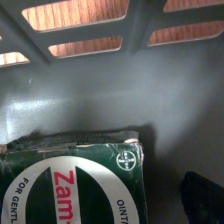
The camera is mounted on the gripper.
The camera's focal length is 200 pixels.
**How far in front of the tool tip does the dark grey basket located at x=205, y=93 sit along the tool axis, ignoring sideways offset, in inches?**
about 0.7 in

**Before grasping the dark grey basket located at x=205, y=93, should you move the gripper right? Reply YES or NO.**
YES

